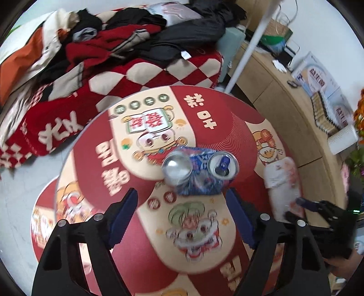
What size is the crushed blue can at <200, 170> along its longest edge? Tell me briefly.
Around 12.1 centimetres, longest side.
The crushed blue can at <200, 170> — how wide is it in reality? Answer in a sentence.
That'd be about 8.5 centimetres.
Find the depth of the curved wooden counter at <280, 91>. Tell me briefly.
About 50.2 centimetres from the camera.
